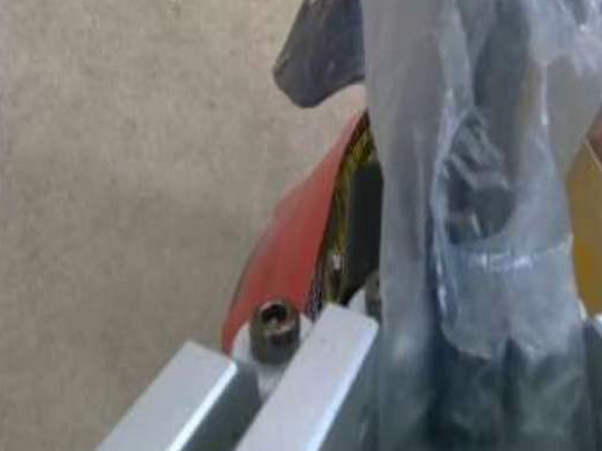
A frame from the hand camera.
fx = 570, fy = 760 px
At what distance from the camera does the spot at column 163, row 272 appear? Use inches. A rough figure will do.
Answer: Approximately 17 inches.
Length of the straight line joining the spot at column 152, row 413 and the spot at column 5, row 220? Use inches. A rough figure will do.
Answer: I get 16 inches.
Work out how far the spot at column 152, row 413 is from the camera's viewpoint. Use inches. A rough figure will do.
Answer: It's 3 inches away.
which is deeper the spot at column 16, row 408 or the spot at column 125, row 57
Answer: The spot at column 125, row 57 sits farther back.
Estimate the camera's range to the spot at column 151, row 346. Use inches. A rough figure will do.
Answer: Somewhere near 17 inches.
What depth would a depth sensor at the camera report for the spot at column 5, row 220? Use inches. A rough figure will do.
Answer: Maybe 17 inches.
